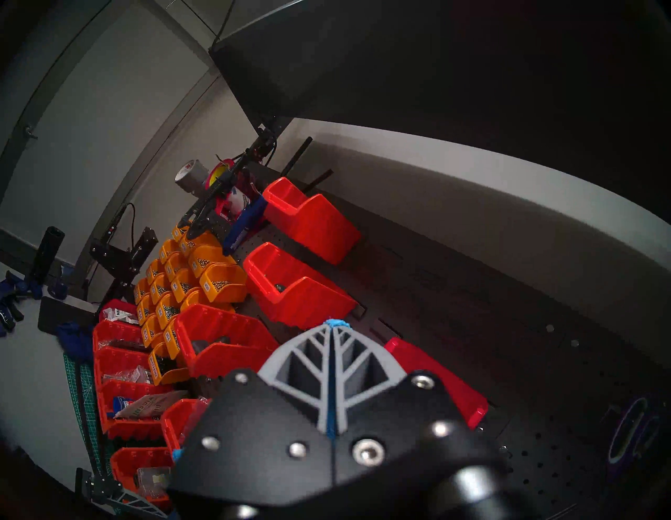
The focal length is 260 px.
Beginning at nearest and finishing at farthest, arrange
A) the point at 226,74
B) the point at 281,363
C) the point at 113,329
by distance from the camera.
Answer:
1. the point at 281,363
2. the point at 113,329
3. the point at 226,74

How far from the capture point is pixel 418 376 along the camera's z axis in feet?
0.246

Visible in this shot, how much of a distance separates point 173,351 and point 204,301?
0.406 feet

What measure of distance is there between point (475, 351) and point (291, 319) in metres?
0.242

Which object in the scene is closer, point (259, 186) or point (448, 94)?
point (448, 94)

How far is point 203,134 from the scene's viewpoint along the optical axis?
5.453 ft

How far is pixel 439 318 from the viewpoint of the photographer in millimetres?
347

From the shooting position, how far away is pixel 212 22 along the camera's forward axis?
1627 mm

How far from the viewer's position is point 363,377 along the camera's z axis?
91 mm

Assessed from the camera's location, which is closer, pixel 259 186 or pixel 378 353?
pixel 378 353

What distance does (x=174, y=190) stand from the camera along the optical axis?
1520 mm

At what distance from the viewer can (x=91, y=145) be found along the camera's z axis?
1.529 meters

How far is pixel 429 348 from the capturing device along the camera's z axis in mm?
337

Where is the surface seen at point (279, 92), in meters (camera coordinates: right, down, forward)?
(-0.145, -0.461, 0.668)

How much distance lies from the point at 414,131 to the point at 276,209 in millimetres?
323

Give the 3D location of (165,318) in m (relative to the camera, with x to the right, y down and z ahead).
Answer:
(-0.392, 0.144, 0.567)

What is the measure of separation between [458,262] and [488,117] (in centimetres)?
21.8

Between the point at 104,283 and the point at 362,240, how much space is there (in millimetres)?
2030

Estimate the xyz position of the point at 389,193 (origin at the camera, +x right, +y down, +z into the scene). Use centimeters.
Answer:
(14.4, -16.0, 62.3)

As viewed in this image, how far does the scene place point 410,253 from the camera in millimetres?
409

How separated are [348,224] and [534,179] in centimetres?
39.3

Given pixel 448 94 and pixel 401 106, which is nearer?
pixel 448 94

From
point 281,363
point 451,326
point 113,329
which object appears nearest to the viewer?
point 281,363
